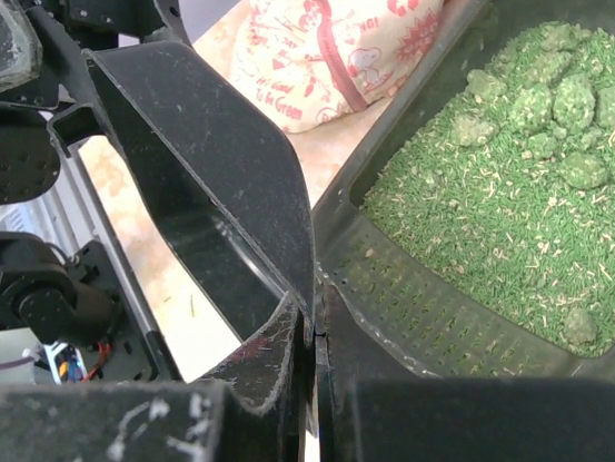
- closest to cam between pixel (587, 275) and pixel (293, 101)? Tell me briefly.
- Pixel (587, 275) is in front.
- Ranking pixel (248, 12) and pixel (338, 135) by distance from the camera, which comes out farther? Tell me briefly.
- Pixel (248, 12) is farther.
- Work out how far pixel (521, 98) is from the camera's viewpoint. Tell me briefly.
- I'd estimate 402 mm.
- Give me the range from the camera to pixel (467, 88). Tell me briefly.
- Roughly 436 mm from the viewpoint.
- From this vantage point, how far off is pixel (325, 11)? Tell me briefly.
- About 436 mm.
